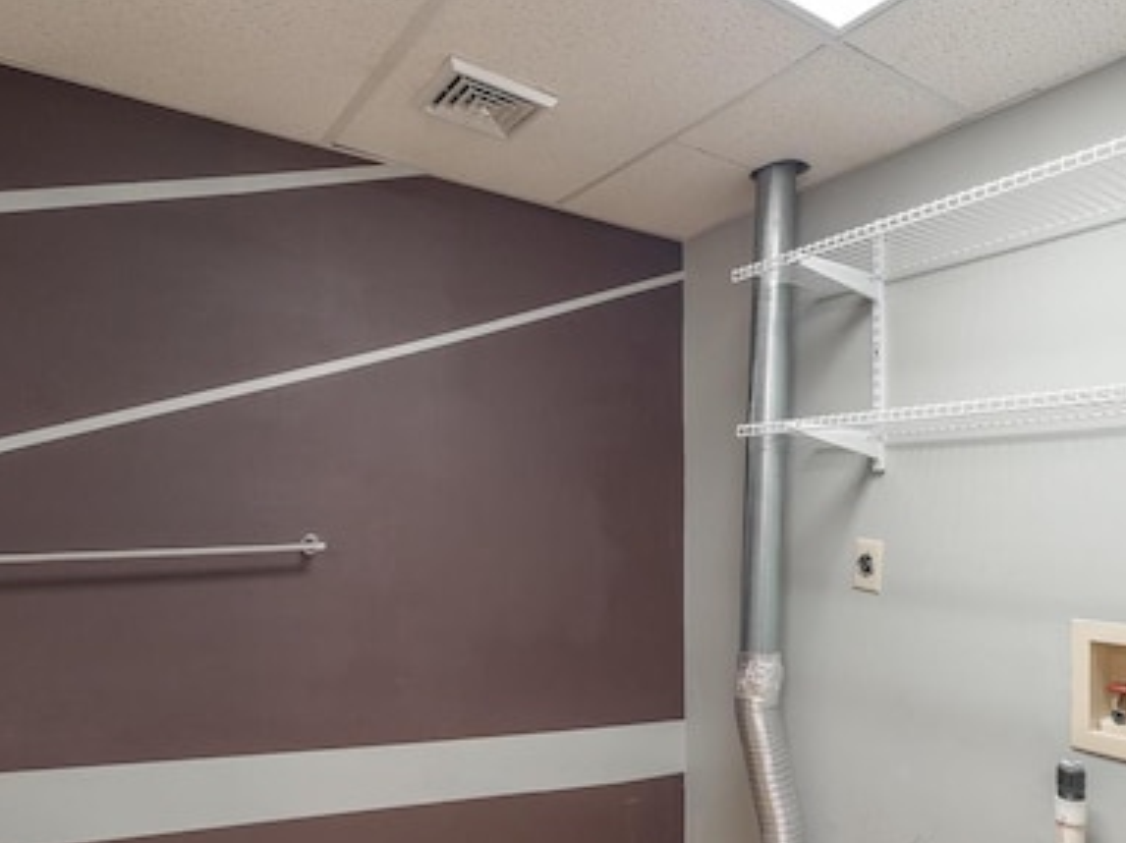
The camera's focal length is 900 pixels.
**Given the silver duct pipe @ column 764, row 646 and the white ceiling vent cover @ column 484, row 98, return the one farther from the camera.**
the silver duct pipe

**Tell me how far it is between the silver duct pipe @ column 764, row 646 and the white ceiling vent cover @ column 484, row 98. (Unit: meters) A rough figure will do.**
1.4 meters

